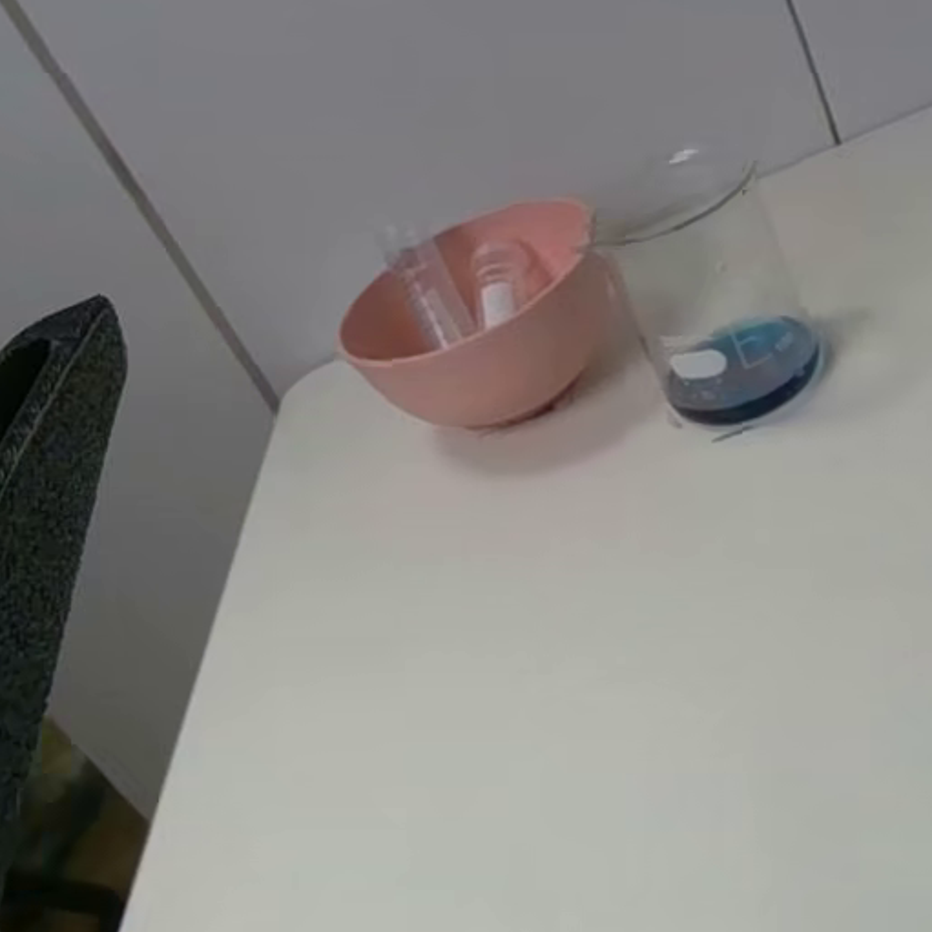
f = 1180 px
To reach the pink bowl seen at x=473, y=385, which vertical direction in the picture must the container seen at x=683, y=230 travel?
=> Down.
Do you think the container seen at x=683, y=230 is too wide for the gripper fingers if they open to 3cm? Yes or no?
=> Yes.
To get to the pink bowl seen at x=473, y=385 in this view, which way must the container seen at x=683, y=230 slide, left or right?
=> Left.
